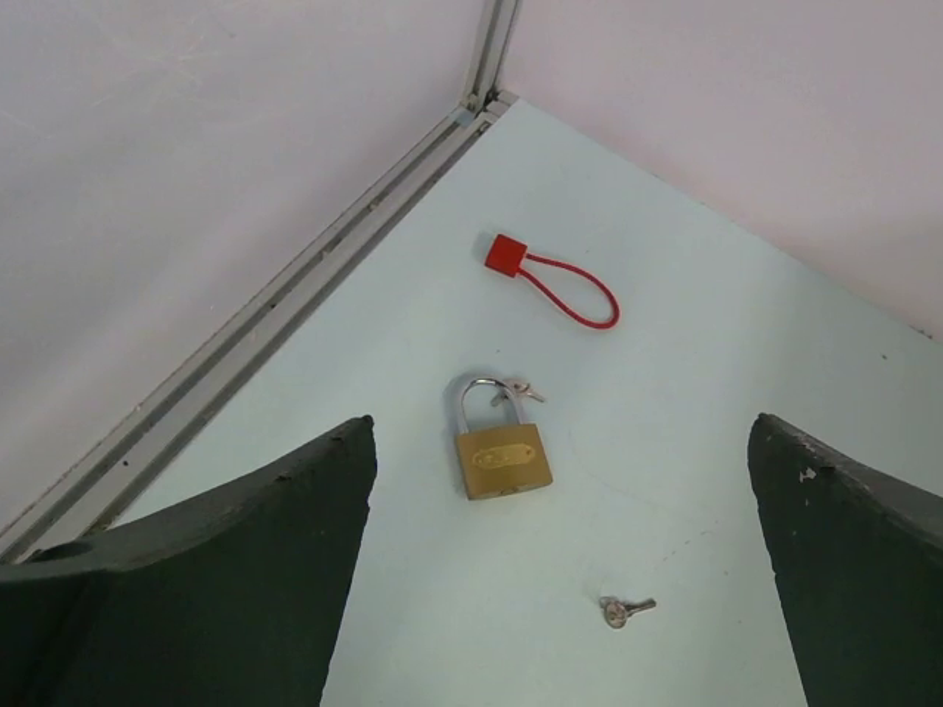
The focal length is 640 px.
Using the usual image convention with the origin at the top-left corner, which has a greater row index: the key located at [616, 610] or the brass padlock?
The key
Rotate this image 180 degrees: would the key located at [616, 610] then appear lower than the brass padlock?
No
